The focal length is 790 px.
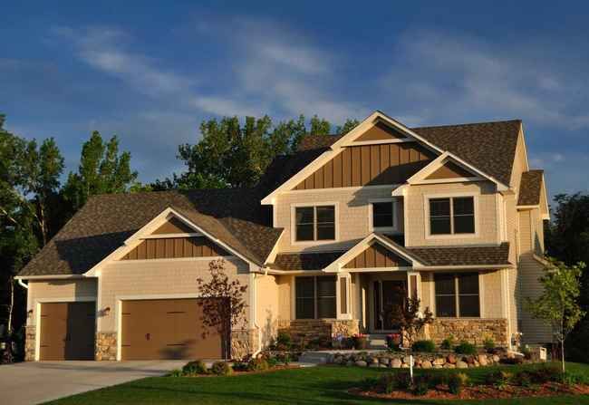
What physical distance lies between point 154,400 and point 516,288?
51.9ft

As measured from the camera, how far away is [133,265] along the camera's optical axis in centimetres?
2805

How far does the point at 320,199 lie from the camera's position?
1173 inches

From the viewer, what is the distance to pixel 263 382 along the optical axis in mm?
19359

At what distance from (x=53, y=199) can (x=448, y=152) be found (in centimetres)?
2213

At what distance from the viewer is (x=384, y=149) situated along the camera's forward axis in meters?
29.4

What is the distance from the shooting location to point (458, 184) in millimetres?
28016

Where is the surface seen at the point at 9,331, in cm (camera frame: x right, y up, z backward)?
(-1315, -594, -3641)

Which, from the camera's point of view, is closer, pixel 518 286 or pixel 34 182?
pixel 518 286

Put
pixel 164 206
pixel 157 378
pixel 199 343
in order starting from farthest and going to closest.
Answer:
pixel 164 206 > pixel 199 343 > pixel 157 378

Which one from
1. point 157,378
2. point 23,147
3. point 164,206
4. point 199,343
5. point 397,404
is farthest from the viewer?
point 23,147

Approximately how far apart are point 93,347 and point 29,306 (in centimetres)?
307

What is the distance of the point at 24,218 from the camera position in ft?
129

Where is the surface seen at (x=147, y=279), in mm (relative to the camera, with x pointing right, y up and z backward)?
(-5205, -2722, -27891)

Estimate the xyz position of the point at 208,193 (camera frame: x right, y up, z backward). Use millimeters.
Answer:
(-3622, 383, -33375)

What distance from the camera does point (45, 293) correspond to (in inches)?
1167

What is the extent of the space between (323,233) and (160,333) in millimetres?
7041

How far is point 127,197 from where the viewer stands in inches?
1347

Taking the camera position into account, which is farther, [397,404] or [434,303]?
[434,303]

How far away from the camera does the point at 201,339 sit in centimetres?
2741

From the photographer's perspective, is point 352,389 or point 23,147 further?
point 23,147

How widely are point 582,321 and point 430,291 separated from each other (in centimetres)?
978

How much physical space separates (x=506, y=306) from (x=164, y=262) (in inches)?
471
